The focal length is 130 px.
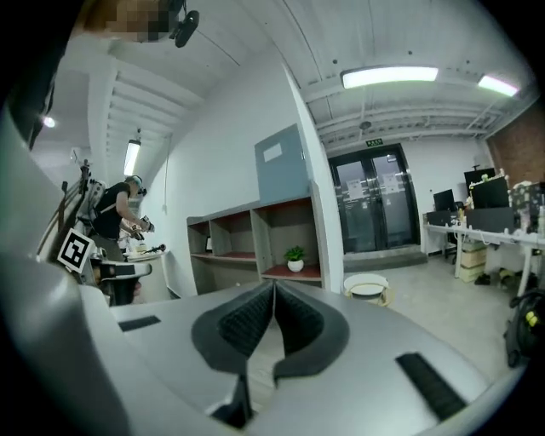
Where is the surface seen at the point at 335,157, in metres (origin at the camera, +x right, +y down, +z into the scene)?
(1.555, -1.565, 2.976)

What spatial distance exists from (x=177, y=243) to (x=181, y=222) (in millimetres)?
323

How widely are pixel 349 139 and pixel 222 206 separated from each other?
3104mm

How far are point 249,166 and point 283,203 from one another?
1.306 ft

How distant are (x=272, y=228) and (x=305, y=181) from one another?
0.284 metres

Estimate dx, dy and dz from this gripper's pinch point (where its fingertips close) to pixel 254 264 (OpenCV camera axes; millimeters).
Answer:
(-113, 218, 606)

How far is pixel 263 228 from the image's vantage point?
57.9 centimetres

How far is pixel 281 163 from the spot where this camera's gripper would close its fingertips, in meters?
0.497

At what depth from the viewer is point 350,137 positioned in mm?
2413

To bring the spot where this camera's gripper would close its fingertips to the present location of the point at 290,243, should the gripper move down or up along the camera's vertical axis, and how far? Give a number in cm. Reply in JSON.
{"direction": "down", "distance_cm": 7.0}

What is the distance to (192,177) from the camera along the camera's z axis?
111.4 centimetres

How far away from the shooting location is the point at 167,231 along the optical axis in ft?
4.940

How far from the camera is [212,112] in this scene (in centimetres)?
101.3

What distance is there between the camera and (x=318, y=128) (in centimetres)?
202.1

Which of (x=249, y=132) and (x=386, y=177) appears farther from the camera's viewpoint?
(x=386, y=177)

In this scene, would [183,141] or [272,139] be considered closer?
[272,139]

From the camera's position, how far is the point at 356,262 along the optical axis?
2.565 metres

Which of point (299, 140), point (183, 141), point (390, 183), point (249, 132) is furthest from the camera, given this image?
point (390, 183)

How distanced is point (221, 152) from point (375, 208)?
3.248 meters

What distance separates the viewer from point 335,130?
2084 mm

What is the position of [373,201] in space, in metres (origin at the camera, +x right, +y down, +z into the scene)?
(2.312, -0.379, 2.583)

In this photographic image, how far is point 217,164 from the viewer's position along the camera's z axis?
2.948ft

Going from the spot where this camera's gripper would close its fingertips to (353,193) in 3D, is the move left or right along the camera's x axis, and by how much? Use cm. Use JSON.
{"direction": "right", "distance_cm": 191.0}

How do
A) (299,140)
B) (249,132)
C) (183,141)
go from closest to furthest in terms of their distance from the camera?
(299,140) → (249,132) → (183,141)

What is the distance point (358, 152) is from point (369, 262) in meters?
2.670

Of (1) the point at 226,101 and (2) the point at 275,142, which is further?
(1) the point at 226,101

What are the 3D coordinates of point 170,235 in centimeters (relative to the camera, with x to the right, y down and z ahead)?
(-139.1, 24.0, 143.5)
